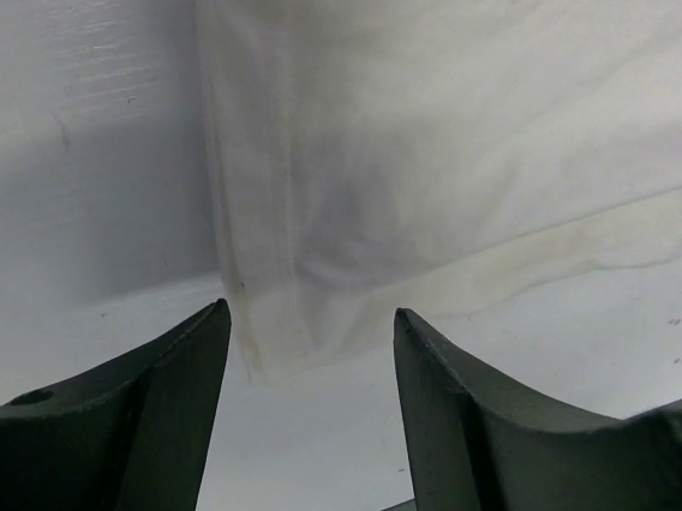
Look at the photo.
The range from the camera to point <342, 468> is 9.9 inches.
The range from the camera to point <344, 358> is 8.2 inches.
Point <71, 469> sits 2.3 inches from the camera.
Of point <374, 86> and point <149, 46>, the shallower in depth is point <149, 46>.
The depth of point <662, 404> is 12.6 inches.
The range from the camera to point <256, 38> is 5.3 inches.
